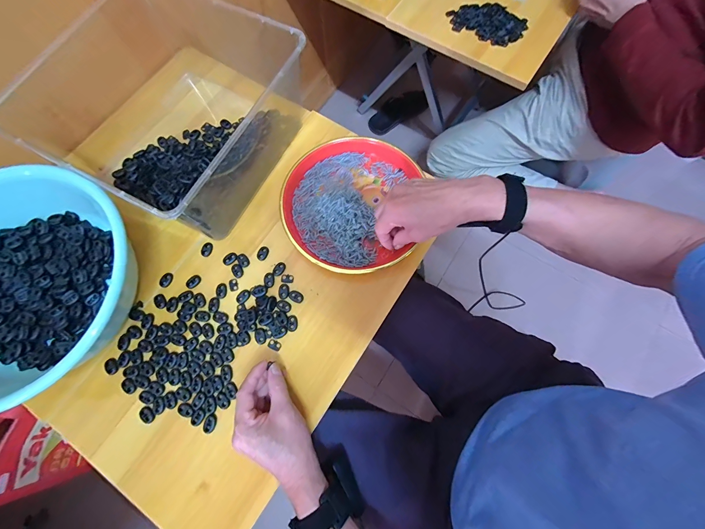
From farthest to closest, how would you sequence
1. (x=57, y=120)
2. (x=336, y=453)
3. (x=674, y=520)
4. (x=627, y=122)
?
(x=627, y=122), (x=57, y=120), (x=336, y=453), (x=674, y=520)

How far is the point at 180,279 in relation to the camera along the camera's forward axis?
1.482 ft

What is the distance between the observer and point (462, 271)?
0.926 metres

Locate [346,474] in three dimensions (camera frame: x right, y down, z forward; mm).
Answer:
(-8, 261, 388)

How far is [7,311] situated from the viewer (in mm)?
406

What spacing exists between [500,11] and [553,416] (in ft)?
2.220

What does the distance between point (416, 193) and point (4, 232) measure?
0.561m

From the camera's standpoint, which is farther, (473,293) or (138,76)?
(473,293)

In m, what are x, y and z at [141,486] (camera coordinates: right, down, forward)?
(-0.243, 0.257, 0.360)

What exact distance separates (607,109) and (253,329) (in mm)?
763

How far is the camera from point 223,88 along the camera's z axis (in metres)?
0.540

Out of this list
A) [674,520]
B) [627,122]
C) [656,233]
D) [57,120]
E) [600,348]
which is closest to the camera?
[674,520]

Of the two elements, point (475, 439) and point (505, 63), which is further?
point (505, 63)

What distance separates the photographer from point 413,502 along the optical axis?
0.396 m

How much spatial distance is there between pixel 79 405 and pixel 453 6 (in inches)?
35.25

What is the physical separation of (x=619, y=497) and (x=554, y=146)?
27.91 inches

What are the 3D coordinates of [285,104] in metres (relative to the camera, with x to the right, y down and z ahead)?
(-0.114, -0.271, 0.529)

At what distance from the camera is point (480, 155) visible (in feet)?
2.611

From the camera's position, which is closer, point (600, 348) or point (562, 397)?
point (562, 397)

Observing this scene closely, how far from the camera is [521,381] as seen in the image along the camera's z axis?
0.434m

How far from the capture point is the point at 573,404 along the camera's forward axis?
318 millimetres

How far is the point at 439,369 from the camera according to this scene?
0.456 metres

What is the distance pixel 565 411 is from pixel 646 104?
1.749 feet
